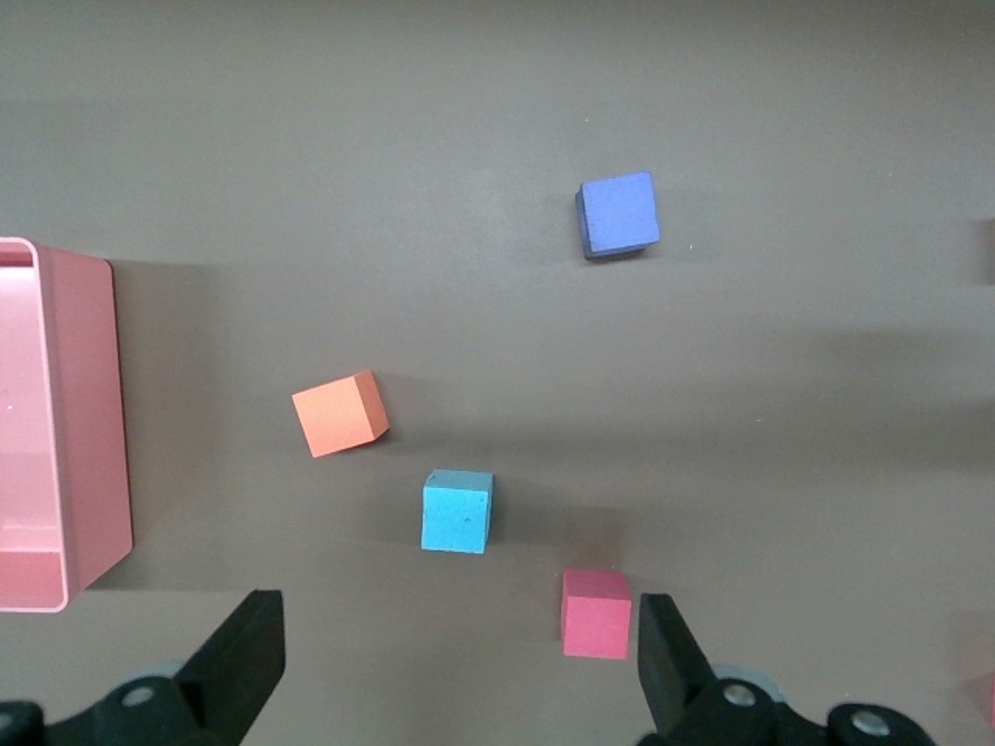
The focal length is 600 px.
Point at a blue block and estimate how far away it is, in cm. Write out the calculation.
Pixel: (457, 496)
Edge pixels: (423, 508), (488, 513)
Span in pixels = √((488 - 423)² + (513 - 508)²) = 65 px
True span ≈ 5.9 cm
Depth = focal length · true span / span in pixels = 600 · 5.9 / 65 = 54.5 cm
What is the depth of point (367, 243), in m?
0.574
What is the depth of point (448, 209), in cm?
56.7
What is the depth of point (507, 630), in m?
0.621
